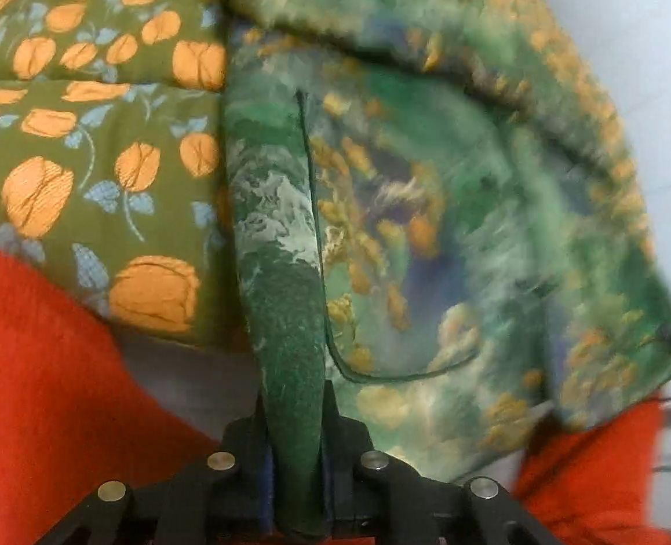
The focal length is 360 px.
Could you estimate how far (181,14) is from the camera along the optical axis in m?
0.201

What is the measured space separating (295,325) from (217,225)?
0.092 m

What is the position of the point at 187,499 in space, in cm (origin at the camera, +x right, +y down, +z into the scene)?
(-2.9, 4.5, 5.6)

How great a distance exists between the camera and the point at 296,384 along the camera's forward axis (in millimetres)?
88

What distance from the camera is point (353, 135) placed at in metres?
0.204

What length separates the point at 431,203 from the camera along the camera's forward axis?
0.209 meters

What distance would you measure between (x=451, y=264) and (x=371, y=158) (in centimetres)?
7.6

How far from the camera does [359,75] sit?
23.3cm

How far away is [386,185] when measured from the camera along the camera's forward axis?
0.648ft

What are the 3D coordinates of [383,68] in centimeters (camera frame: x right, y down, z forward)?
(4.1, -15.8, 24.0)

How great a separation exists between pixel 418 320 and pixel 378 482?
11.2 centimetres

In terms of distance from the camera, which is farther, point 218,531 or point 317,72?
point 317,72

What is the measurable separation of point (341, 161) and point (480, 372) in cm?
13.6

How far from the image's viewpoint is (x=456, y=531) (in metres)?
0.060

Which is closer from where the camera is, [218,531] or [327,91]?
[218,531]

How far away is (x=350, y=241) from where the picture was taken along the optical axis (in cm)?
17.2
